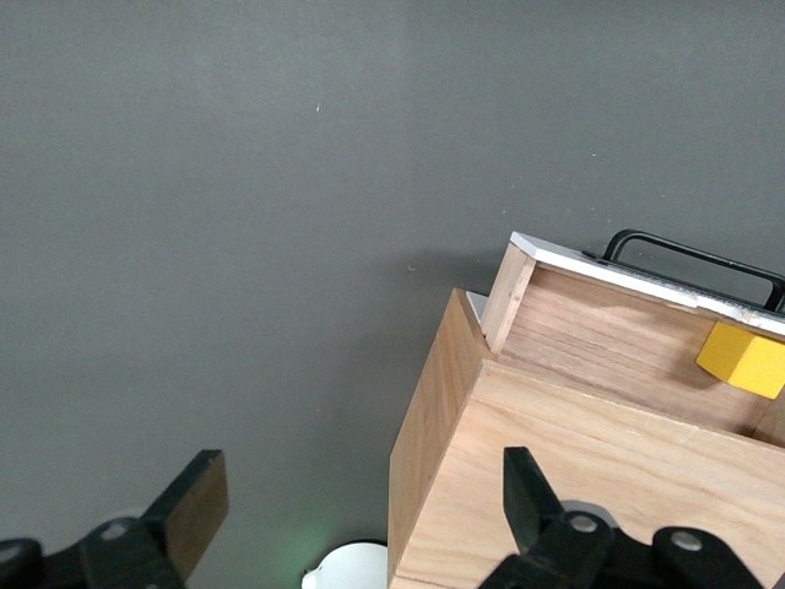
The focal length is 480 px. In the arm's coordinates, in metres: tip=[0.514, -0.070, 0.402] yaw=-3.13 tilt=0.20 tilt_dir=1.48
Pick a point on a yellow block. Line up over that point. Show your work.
Yellow block: at (742, 358)
Where the gripper would land: (394, 251)
Offset right in the image ≈ 0.303 m
Offset up in the image ≈ -0.064 m
Image right, in the arm's axes = (cos(yaw), sin(yaw)) = (cos(-3.13), sin(-3.13)) = (-1.000, -0.012)
Image up, in the arm's axes = (-sin(yaw), cos(yaw)) = (0.012, -1.000)
Move = offset right * image right + offset up * image up = 0.303 * (-1.000, -0.012) + (-0.064) * (0.012, -1.000) = (-0.304, 0.060) m
New position = tip + move = (0.514, -0.070) + (-0.304, 0.060) = (0.210, -0.010) m
Length of the move = sqrt((-0.304)^2 + 0.060^2) = 0.310 m
Lined up before the move (within 0.02 m)? 0.310 >= 0.02, so no
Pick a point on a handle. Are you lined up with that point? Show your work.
Handle: at (622, 238)
Where the gripper would land: (394, 251)
Offset right in the image ≈ 0.195 m
Offset up in the image ≈ 0.039 m
Image right, in the arm's axes = (cos(yaw), sin(yaw)) = (cos(-3.13), sin(-3.13)) = (-1.000, -0.012)
Image up, in the arm's axes = (-sin(yaw), cos(yaw)) = (0.012, -1.000)
Move = offset right * image right + offset up * image up = 0.195 * (-1.000, -0.012) + 0.039 * (0.012, -1.000) = (-0.195, -0.041) m
New position = tip + move = (0.514, -0.070) + (-0.195, -0.041) = (0.319, -0.111) m
Length of the move = sqrt((-0.195)^2 + (-0.041)^2) = 0.199 m
Lined up (within 0.02 m)? 0.199 >= 0.02, so no
